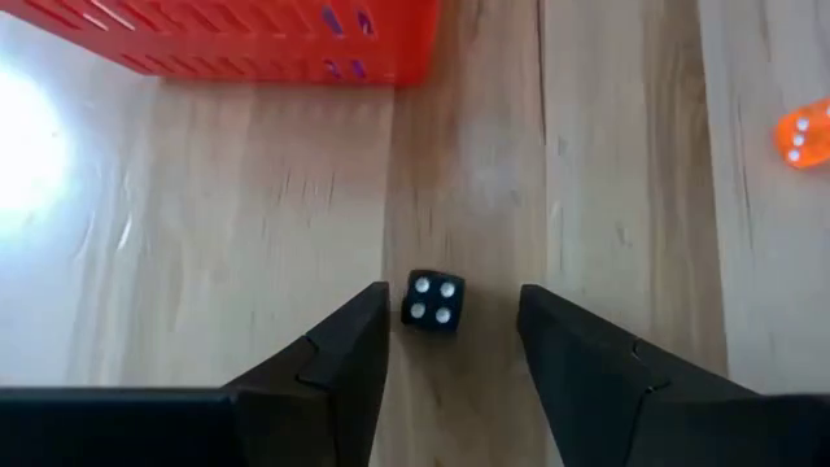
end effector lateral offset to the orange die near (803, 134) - 87 millimetres to the right.
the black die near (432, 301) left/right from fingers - 6 millimetres to the left.
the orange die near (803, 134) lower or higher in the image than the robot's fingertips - Higher.
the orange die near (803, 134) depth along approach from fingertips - 11 millimetres.
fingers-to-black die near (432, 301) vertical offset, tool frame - 3 millimetres up.
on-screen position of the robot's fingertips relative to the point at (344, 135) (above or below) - Below.
